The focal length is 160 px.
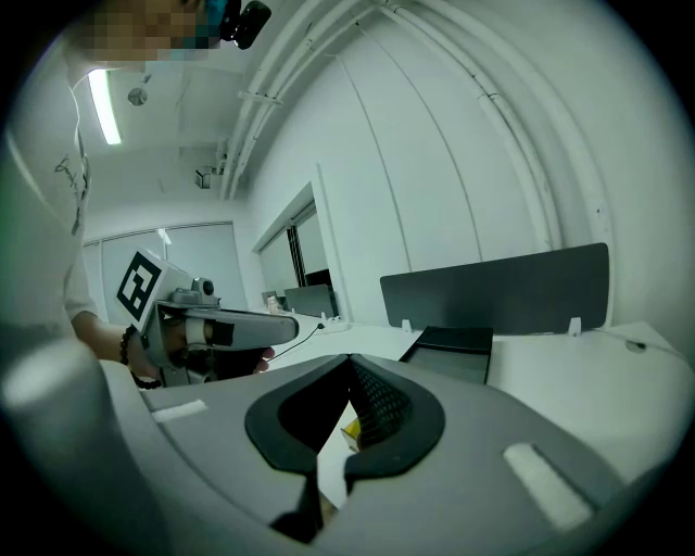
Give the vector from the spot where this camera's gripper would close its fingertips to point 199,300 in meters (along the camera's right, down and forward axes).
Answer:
(-0.161, -0.024, 0.038)

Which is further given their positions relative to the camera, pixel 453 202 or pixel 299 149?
pixel 299 149

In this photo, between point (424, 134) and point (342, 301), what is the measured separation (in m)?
1.014

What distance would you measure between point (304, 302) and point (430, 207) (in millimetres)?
1122

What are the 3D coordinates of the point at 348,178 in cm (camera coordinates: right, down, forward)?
(-0.7, -56.7, 88.5)

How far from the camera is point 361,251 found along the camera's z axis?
3.015 feet

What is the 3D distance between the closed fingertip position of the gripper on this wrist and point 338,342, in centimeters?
67.3

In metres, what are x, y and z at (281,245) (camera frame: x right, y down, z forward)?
(-0.857, -0.367, 1.981)

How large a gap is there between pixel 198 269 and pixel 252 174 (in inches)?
70.95

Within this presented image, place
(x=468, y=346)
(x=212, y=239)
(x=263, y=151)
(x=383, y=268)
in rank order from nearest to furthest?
(x=468, y=346) < (x=383, y=268) < (x=263, y=151) < (x=212, y=239)

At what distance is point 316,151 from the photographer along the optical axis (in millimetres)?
1036

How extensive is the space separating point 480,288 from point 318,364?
54.1cm

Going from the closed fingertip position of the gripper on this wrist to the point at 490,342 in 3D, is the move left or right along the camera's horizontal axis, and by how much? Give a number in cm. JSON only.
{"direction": "right", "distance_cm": 34.7}

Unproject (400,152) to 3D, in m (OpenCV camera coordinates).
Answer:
(0.235, -0.565, 0.637)

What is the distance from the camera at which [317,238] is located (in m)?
1.501

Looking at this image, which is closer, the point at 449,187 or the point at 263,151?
the point at 449,187

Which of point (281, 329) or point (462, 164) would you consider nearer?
point (281, 329)

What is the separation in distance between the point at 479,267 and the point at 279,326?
54.0cm

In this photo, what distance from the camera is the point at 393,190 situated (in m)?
0.709

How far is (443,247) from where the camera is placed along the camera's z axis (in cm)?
60.5

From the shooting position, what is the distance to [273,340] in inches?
5.56

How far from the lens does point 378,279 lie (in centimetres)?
86.8

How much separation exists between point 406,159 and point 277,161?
5.116ft

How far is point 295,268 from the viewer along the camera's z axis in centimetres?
181.3

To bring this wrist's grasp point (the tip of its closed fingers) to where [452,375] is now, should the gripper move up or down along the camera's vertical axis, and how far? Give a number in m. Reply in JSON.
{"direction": "down", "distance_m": 0.158}

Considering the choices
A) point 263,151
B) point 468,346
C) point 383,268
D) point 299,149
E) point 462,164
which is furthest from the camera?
point 263,151

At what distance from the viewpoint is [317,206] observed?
3.580ft
